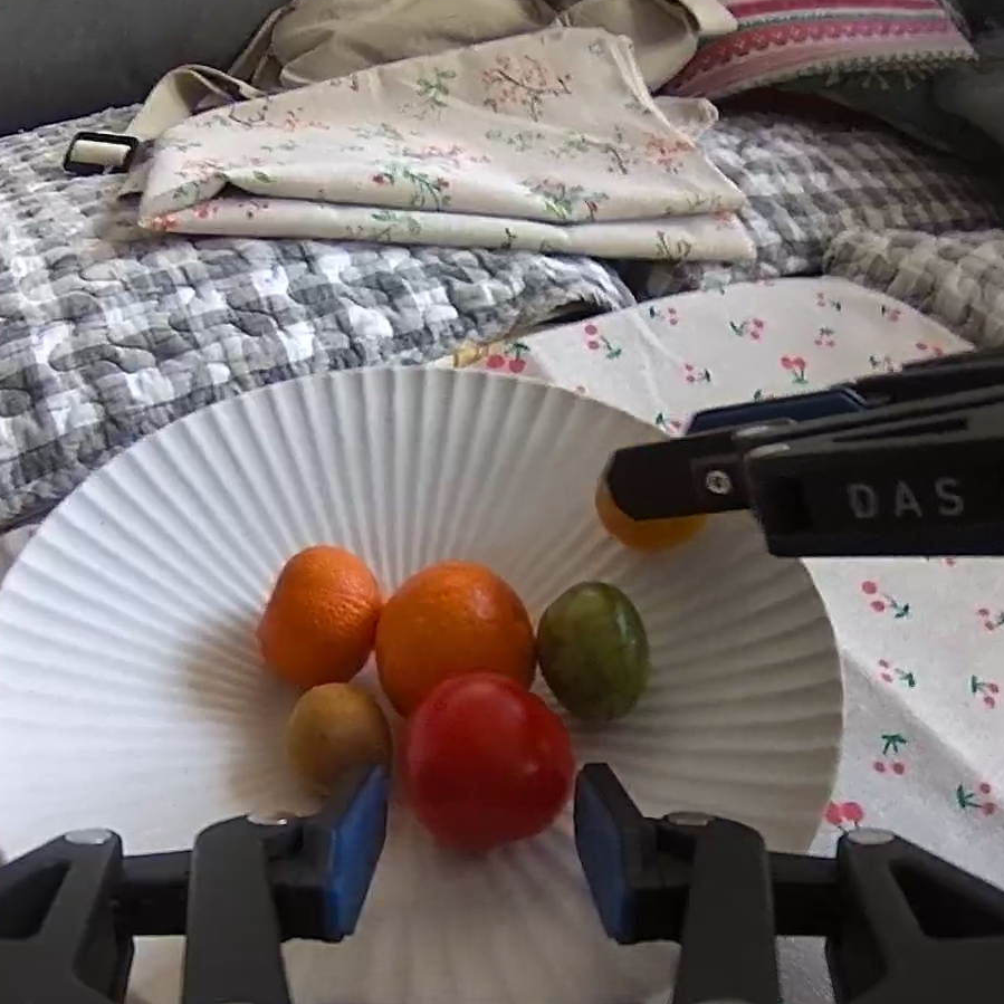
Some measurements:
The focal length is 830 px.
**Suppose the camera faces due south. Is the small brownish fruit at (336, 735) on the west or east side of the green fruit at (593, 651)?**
east

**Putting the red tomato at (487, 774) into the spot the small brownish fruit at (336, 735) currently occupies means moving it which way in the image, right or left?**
left

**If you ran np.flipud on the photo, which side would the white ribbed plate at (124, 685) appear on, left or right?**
left

